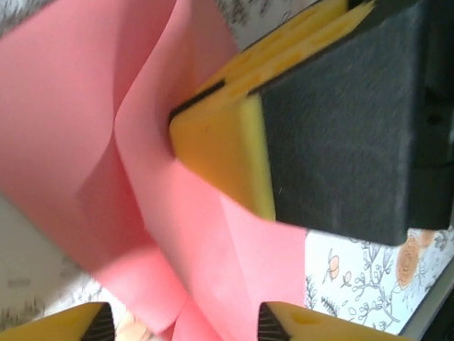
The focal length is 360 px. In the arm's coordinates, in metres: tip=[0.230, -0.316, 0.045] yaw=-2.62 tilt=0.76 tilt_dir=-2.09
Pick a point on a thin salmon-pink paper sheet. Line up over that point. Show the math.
Thin salmon-pink paper sheet: pixel (58, 111)
Going straight down, the gripper lands at: (126, 285)
Offset right in the picture ≈ -0.021 m
Offset up in the picture ≈ 0.055 m
Picture right, in the arm's axes = (cos(yaw), sin(yaw)) = (cos(-2.62), sin(-2.62)) = (-0.867, -0.498)
Picture up, in the arm's axes = (-sin(yaw), cos(yaw)) = (0.498, -0.867)
Move = offset right × picture right + offset up × picture up = -0.021 × (-0.867, -0.498) + 0.055 × (0.498, -0.867) = (0.046, -0.037) m
New position = tip + move = (0.230, -0.316) + (0.046, -0.037) = (0.276, -0.353) m
Length of the move = √(0.046² + (-0.037)²) = 0.059 m
Lined up before moving (within 0.02 m)? 0.059 ≥ 0.02, so no
